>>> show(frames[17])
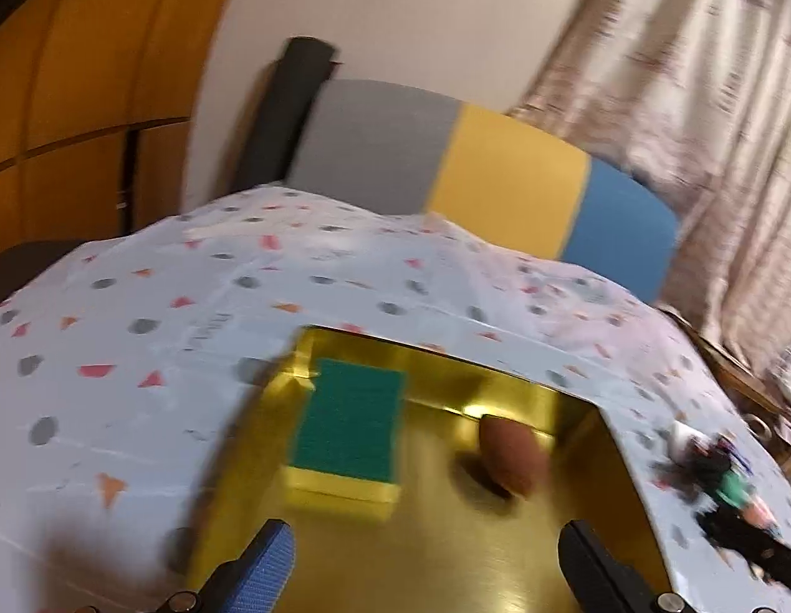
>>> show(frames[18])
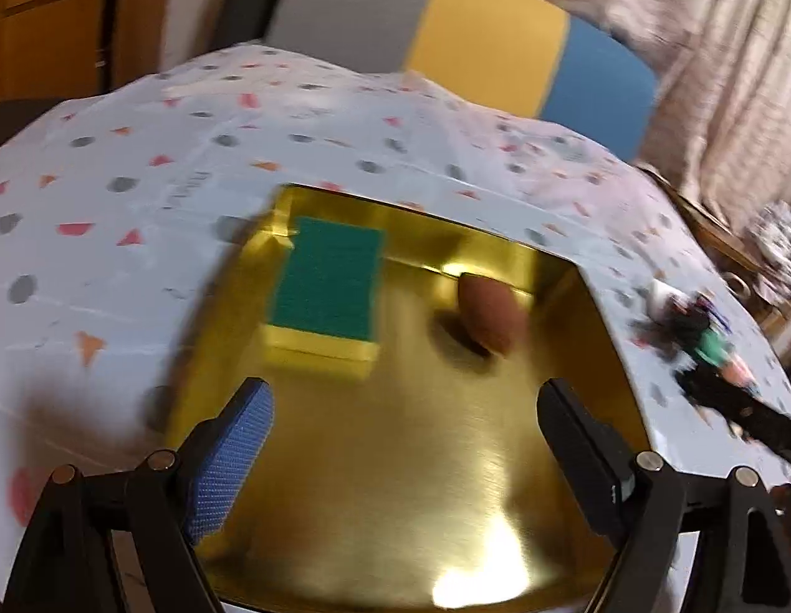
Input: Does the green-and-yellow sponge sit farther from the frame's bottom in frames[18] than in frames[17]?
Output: Yes.
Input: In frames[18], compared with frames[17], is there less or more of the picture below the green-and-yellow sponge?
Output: More.
